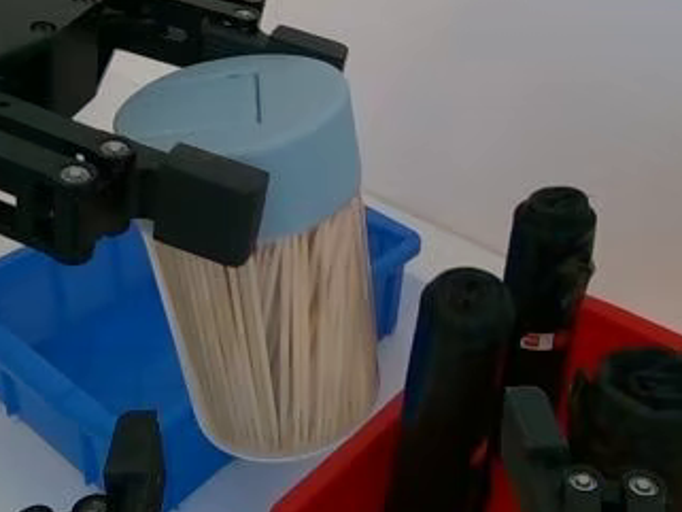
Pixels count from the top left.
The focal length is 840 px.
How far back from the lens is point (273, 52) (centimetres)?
I'd say 19.1 centimetres.
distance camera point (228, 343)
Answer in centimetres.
That's 17.8 centimetres.
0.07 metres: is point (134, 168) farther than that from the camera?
yes
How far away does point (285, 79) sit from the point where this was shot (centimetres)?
It's 17.5 centimetres away.
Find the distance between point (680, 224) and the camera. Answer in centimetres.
Maybe 53.7 centimetres.
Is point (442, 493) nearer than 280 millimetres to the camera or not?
no
